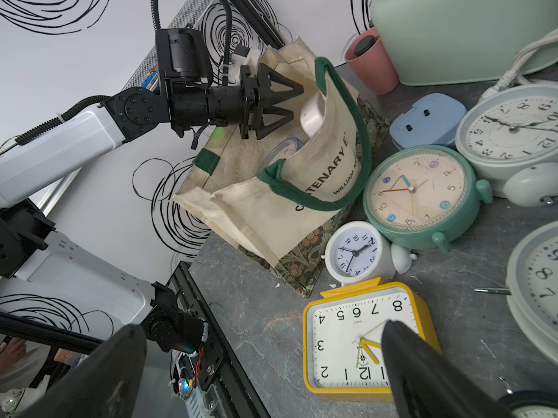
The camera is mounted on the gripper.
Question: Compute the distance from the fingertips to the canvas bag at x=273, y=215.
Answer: Around 23.8 cm.

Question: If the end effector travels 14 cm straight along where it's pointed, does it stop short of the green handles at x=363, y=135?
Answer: Yes.

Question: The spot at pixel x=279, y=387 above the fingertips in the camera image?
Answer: No.

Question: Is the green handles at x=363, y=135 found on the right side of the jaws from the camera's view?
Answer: Yes.

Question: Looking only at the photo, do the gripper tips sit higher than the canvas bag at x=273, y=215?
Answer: No.

